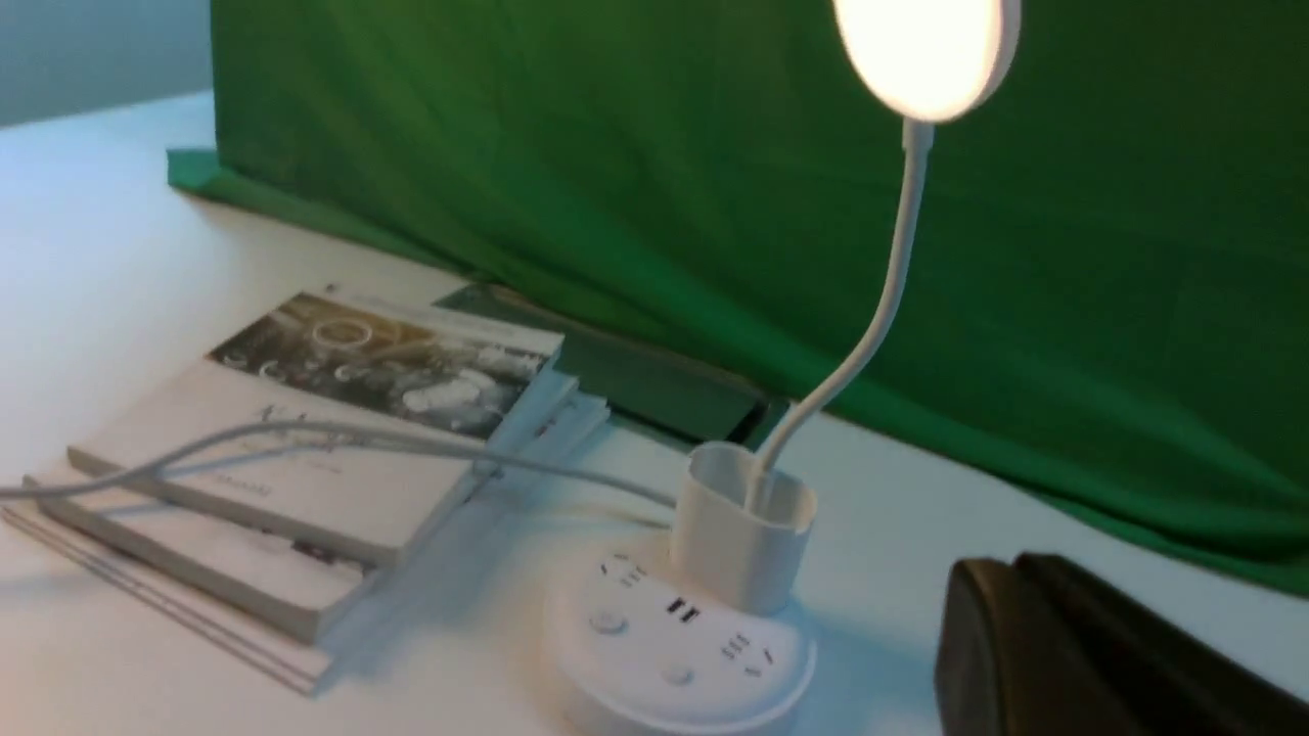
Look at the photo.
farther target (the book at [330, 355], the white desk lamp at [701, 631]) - The book.
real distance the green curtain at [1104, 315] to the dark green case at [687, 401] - 29 cm.
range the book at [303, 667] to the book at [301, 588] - 4 cm.
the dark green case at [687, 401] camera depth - 69 cm.
